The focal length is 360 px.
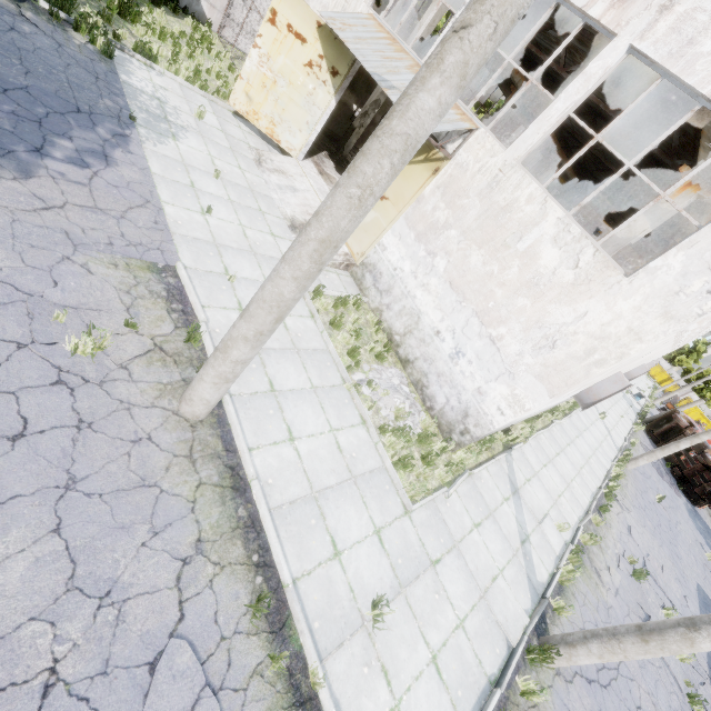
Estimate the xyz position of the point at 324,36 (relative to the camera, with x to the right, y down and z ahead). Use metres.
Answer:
(-0.97, -10.14, 11.28)

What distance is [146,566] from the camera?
4066 mm

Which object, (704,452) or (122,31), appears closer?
(122,31)

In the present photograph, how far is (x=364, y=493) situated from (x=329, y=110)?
12942mm

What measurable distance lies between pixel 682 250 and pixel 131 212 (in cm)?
1050

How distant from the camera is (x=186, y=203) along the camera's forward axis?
27.7 ft

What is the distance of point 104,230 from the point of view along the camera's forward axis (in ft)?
21.2

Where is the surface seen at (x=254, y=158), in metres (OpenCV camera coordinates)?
(-3.49, -6.85, 12.34)

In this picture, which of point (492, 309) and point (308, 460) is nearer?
point (308, 460)

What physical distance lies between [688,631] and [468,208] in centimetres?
930

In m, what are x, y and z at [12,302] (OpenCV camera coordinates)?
(-4.61, -0.71, 4.79)

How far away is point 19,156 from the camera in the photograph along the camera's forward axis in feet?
20.4

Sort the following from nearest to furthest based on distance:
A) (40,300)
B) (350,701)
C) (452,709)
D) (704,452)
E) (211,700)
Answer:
(211,700), (350,701), (40,300), (452,709), (704,452)

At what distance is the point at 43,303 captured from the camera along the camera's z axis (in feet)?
16.3

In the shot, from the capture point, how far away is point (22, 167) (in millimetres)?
6133

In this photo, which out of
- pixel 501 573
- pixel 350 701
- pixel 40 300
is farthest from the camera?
pixel 501 573

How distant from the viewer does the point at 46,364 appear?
4605 mm

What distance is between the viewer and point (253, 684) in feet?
13.3

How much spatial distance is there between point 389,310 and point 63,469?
8424 millimetres

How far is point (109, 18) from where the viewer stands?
11125mm

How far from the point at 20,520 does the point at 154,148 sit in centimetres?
885

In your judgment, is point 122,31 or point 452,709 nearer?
point 452,709

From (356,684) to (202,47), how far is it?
72.6ft
